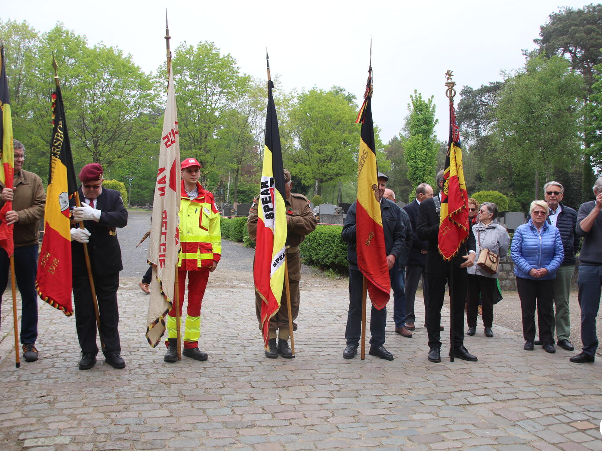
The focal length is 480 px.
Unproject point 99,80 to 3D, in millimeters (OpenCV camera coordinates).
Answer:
(-13958, -10082, 33222)

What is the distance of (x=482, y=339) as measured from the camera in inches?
276

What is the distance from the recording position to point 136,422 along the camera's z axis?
12.4 feet

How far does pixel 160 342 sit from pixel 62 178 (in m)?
2.42

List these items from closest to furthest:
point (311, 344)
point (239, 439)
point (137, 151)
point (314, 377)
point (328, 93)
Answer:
1. point (239, 439)
2. point (314, 377)
3. point (311, 344)
4. point (137, 151)
5. point (328, 93)

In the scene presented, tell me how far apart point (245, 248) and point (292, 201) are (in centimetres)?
1470

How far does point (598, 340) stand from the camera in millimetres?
7207

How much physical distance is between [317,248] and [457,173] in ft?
26.2

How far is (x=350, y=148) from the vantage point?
44.9 meters

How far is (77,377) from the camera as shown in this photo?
475cm

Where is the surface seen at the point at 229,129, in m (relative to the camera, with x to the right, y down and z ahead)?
(-5.58, -7.54, 37.75)

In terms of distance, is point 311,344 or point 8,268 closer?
point 8,268

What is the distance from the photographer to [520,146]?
40420 millimetres

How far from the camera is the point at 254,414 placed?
4.04 m

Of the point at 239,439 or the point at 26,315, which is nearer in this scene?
the point at 239,439

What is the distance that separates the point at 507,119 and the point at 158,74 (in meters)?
28.6

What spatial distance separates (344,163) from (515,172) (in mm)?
16042

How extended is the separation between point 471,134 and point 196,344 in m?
58.2

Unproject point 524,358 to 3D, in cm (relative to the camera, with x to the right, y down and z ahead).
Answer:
(277, 165, 598)

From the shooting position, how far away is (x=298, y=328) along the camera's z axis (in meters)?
7.18

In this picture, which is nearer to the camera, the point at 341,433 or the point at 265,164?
the point at 341,433

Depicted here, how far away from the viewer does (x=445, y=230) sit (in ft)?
18.7

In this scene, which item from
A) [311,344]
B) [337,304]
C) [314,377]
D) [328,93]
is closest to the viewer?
[314,377]
